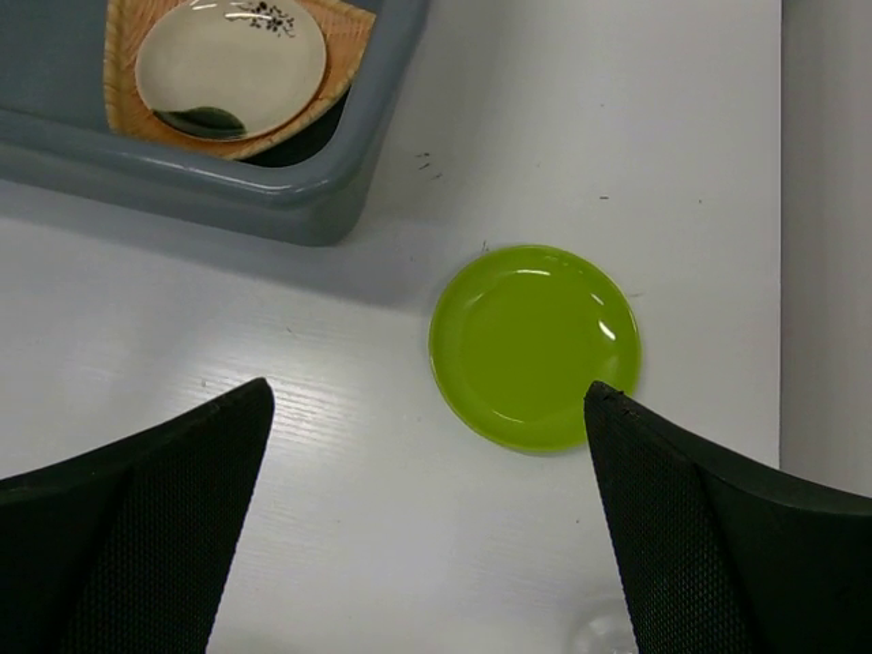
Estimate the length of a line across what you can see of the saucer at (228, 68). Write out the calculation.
True size ~ 15.1 cm
Edges: (135, 70), (324, 70)
Apparent size = 324 - 135 = 189 px
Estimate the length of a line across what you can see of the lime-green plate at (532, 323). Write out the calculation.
True size ~ 14.9 cm
Edges: (462, 420), (601, 272)
Apparent size = sqrt((601 - 462)**2 + (420 - 272)**2) = 203 px
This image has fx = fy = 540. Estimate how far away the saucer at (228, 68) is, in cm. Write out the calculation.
Distance from the camera = focal length * true size / apparent size = 540 * 15.1 / 189 = 43.1 cm
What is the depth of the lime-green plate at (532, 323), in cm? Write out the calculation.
Distance from the camera = focal length * true size / apparent size = 540 * 14.9 / 203 = 39.6 cm
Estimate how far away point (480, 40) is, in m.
0.47
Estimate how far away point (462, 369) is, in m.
0.38
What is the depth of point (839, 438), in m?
0.34
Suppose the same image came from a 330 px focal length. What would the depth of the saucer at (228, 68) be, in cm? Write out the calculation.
Distance from the camera = focal length * true size / apparent size = 330 * 15.1 / 189 = 26.4 cm
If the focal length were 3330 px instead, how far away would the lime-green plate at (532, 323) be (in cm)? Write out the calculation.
Distance from the camera = focal length * true size / apparent size = 3330 * 14.9 / 203 = 244.4 cm
